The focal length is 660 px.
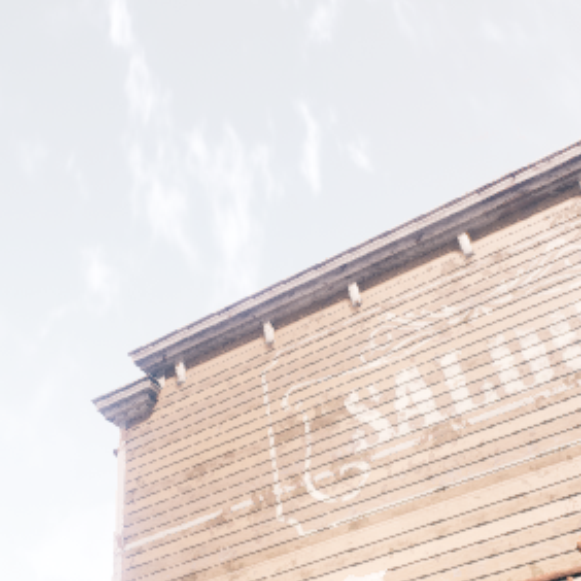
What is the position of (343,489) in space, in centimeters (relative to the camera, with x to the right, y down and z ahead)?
(76, 292, 925)

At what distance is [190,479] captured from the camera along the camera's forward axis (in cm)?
1074

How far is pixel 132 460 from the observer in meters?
11.7

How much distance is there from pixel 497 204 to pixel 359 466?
4.83m

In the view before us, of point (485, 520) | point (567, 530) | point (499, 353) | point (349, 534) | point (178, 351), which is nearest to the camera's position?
point (567, 530)

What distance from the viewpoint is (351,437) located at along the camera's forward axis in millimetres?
9729

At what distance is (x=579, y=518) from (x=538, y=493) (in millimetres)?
572

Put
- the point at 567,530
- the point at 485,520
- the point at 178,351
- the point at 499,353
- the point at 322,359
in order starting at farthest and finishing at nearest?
1. the point at 178,351
2. the point at 322,359
3. the point at 499,353
4. the point at 485,520
5. the point at 567,530

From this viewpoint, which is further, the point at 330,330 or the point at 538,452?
the point at 330,330

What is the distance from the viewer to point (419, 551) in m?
8.15

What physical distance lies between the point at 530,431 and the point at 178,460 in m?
5.86

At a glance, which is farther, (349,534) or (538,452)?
(349,534)

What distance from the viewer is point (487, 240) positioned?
10830mm

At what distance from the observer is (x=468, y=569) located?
25.3ft

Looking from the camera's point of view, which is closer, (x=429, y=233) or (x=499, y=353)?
(x=499, y=353)

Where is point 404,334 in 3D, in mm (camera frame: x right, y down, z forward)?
(1823, 760, 10438)

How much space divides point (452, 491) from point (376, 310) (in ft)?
11.7

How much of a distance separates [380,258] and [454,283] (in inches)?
56.2

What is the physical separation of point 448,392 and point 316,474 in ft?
7.58

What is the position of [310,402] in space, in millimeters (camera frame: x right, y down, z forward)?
(320, 1868, 10521)

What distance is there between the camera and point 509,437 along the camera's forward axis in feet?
28.0

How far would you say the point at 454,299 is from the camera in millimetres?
10403

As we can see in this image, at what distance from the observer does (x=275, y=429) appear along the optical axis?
10527 millimetres
